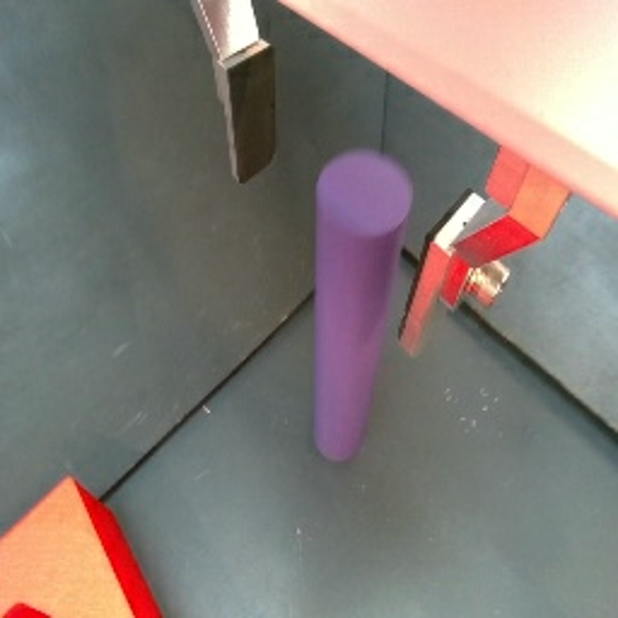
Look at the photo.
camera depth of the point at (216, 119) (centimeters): 25
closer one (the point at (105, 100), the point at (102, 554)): point at (102, 554)
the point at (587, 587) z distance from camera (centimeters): 21
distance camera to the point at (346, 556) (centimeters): 21
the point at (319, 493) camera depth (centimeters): 23
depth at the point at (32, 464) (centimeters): 20
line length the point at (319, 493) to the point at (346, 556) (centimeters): 3
